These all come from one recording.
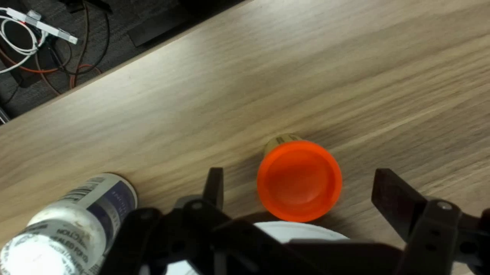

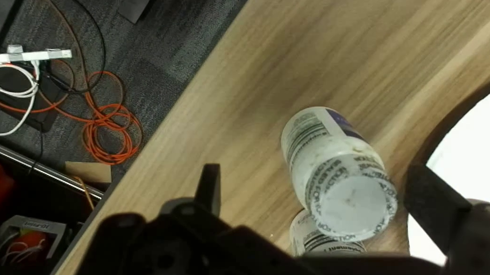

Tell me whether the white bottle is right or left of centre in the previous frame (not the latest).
Left
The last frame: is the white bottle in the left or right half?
Right
